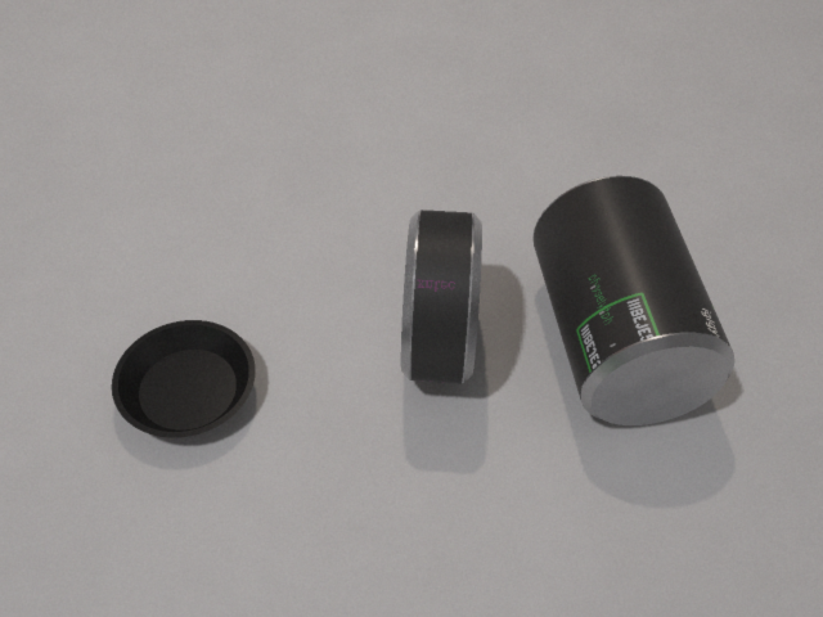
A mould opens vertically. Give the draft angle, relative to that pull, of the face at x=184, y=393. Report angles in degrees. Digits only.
90
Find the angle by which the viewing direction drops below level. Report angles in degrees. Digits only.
52
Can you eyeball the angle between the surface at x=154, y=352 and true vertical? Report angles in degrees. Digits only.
36
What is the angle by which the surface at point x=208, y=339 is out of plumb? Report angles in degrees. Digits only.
35
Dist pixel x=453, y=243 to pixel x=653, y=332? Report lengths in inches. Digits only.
3.9
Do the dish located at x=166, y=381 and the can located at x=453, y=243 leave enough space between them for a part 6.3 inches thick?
nope
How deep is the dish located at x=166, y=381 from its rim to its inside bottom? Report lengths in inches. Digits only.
0.4
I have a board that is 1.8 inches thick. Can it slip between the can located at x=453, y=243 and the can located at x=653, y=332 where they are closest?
nope
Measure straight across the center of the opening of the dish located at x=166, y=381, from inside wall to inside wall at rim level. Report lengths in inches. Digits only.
2.5
